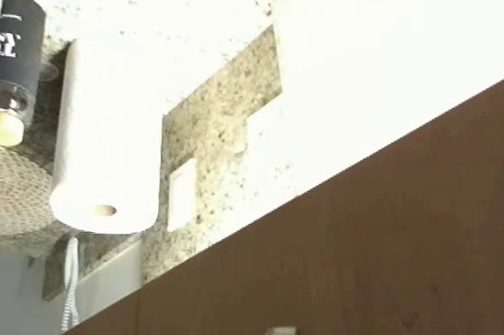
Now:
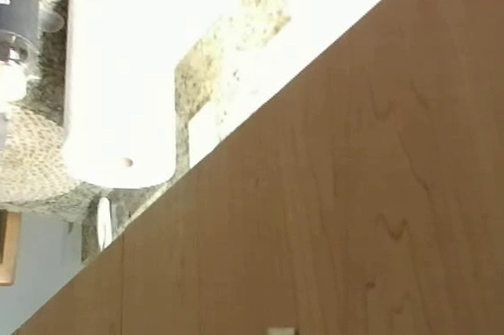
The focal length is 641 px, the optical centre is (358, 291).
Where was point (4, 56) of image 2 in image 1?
[5, 104]
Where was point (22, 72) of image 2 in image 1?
[20, 120]
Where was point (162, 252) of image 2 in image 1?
[182, 312]
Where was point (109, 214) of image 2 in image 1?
[77, 253]
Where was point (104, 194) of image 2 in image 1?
[73, 233]
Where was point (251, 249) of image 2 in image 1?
[276, 320]
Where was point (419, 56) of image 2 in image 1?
[435, 188]
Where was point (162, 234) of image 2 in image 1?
[183, 295]
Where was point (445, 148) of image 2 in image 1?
[455, 262]
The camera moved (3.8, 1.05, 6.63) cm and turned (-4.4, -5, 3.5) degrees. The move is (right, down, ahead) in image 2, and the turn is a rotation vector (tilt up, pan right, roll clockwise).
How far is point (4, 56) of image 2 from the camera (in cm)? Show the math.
Same point in image 1: (5, 104)
Lens distortion: small
With the camera's turn undone = (5, 104) rotated by (4.4, 5, -3.5) degrees = (56, 79)
Parallax in x = 56 − 4 = 52 px
Pixels from centre = 56 − 358 = -302 px
Depth = (focal length × move right − pixels from centre × move ahead) / parallax = (641 × 3.8 − (-302) × 6.63) / 52 = (2435.8 − (-2002.26)) / 52 = 4438.06 / 52 = 85.3 cm
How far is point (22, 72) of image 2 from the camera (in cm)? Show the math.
Same point in image 1: (20, 120)
Lens distortion: small
With the camera's turn undone = (20, 120) rotated by (4.4, 5, -3.5) degrees = (71, 94)
Parallax in x = 71 − 22 = 49 px
Pixels from centre = 71 − 358 = -287 px
Depth = (focal length × move right − pixels from centre × move ahead) / parallax = (641 × 3.8 − (-287) × 6.63) / 49 = (2435.8 − (-1902.81)) / 49 = 4338.61 / 49 = 88.5 cm
